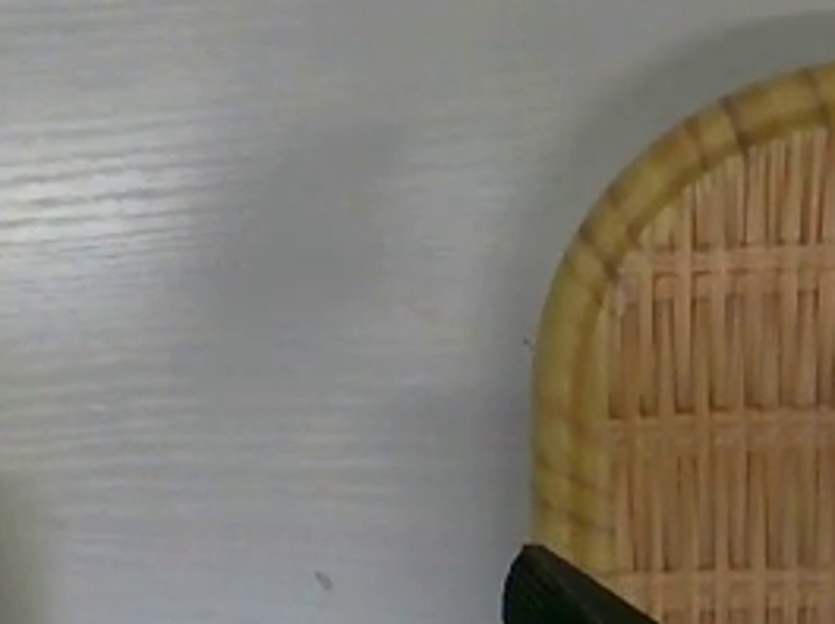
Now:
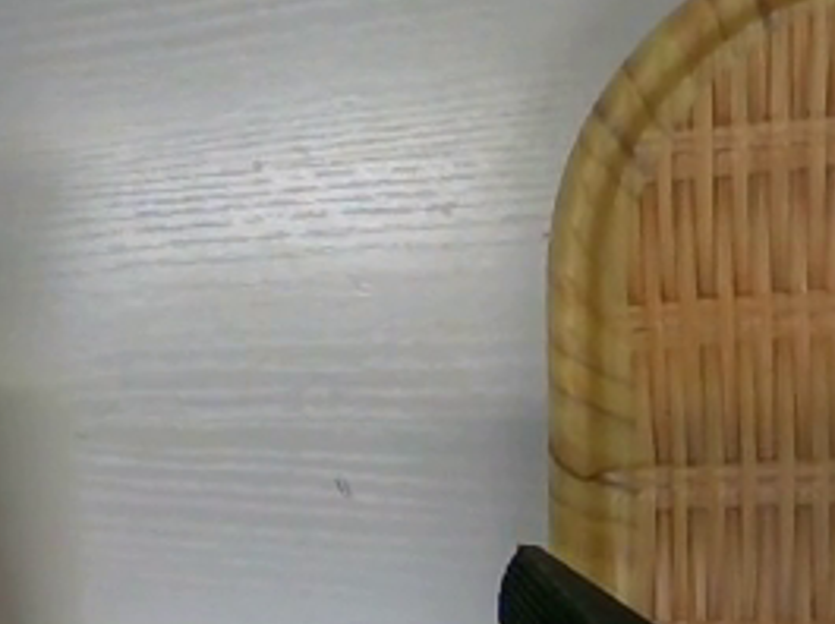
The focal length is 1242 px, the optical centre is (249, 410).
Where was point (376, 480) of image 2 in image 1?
[356, 573]
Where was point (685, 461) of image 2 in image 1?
[661, 568]
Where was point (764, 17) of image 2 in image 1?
[743, 150]
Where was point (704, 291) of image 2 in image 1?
[681, 406]
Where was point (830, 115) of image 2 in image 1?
[803, 243]
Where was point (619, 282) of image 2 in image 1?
[600, 397]
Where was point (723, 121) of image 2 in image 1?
[701, 246]
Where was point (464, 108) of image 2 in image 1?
[446, 216]
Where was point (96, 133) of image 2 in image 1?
[75, 227]
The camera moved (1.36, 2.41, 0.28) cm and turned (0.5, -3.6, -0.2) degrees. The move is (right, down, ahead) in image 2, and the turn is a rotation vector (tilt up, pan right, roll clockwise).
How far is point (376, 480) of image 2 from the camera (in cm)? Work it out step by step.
Match in image 1: (356, 573)
Lens distortion: small
Corrected for the turn = (356, 573) rotated by (-0.5, 3.6, 0.2) degrees = (435, 586)
Shift in y = 586 - 480 = 106 px
Pixels from centre = 586 - 410 = 176 px
Depth = (focal length · move down - pixels from centre · move ahead) / shift = (1242 · 2.41 - 176 · 0.28) / 106 = (2993.22 - 49.28) / 106 = 2943.94 / 106 = 27.8 cm
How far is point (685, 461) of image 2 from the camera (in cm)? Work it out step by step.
Match in image 1: (661, 568)
Lens distortion: small
Corrected for the turn = (661, 568) rotated by (-0.5, 3.6, 0.2) degrees = (750, 584)
Shift in y = 584 - 461 = 123 px
Pixels from centre = 584 - 410 = 174 px
Depth = (focal length · move down - pixels from centre · move ahead) / shift = (1242 · 2.41 - 174 · 0.28) / 123 = (2993.22 - 48.72) / 123 = 2944.5 / 123 = 23.9 cm
